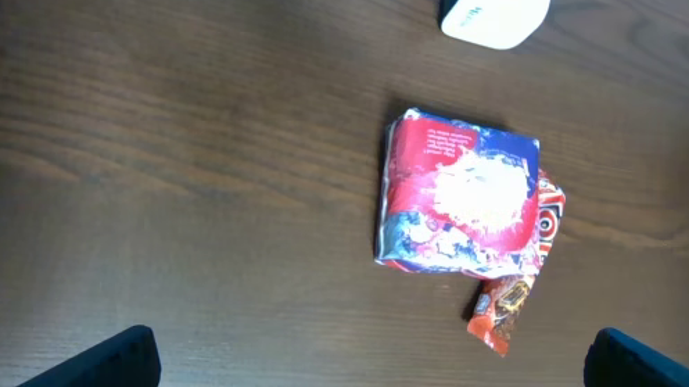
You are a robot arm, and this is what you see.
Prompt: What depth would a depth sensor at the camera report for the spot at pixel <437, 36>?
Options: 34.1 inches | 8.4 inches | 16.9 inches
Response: 16.9 inches

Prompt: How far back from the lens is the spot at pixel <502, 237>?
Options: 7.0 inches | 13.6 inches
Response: 13.6 inches

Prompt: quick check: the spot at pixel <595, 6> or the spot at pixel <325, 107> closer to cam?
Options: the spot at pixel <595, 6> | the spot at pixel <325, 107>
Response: the spot at pixel <325, 107>

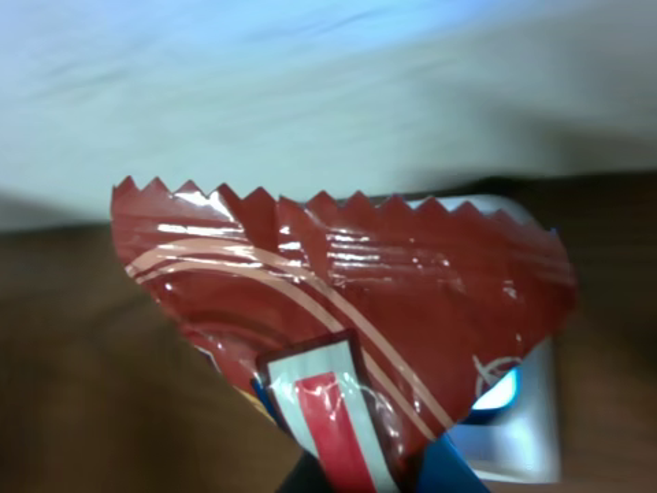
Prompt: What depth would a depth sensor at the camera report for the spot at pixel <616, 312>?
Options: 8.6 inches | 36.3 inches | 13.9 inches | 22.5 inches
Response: 8.6 inches

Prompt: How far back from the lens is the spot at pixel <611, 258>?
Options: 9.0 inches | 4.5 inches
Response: 9.0 inches

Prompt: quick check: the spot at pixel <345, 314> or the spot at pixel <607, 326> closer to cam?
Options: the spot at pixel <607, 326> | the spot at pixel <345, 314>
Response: the spot at pixel <345, 314>

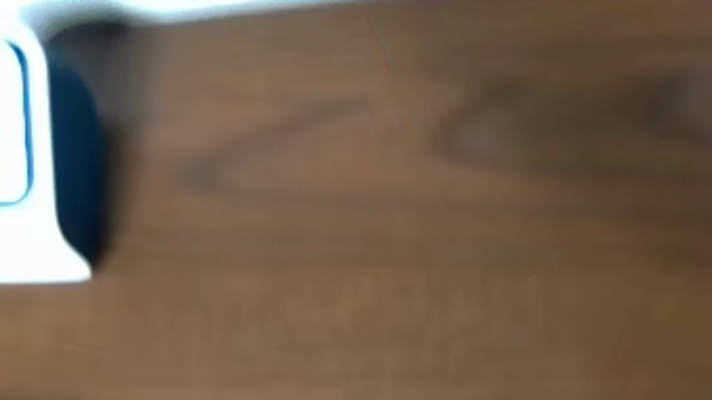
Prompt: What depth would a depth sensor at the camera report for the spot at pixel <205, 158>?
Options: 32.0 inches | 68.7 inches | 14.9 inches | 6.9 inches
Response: 14.9 inches

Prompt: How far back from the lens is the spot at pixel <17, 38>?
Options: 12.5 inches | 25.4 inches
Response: 12.5 inches

